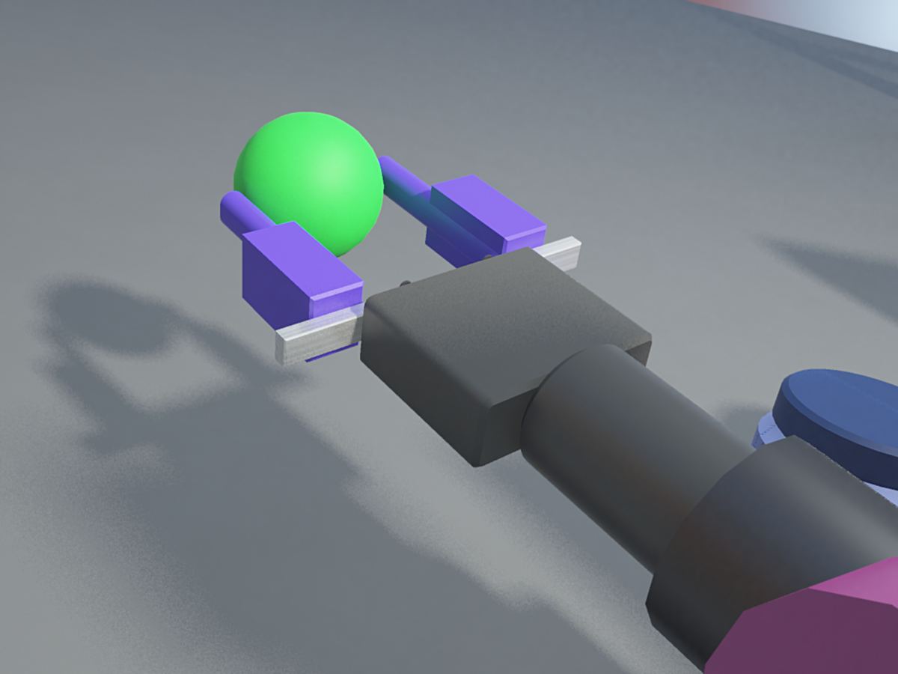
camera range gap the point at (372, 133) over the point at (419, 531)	25.8 inches
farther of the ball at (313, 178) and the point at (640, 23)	the point at (640, 23)
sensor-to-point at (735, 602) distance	9.9 inches
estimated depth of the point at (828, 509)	10.0 inches
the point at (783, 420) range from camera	15.4 inches
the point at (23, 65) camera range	41.8 inches
